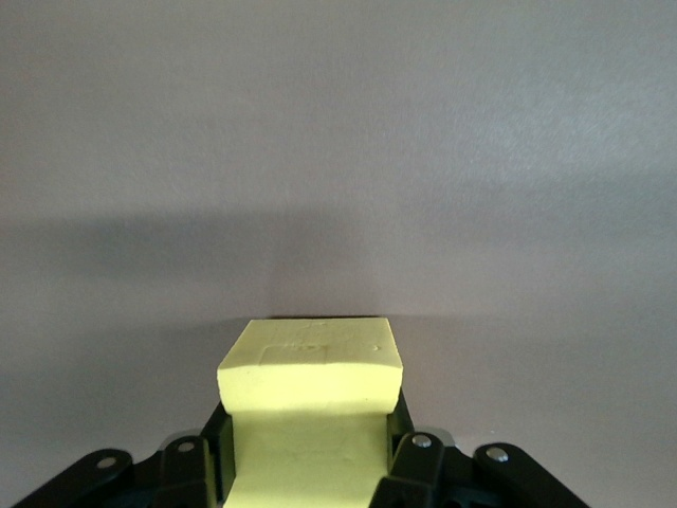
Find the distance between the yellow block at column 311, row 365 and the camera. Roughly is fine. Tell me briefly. The depth is 13 cm.
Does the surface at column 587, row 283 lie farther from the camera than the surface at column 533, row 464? yes
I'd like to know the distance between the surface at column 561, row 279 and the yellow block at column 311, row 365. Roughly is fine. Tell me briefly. I get 13 cm.
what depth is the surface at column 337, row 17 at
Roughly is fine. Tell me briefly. That's 17 cm.
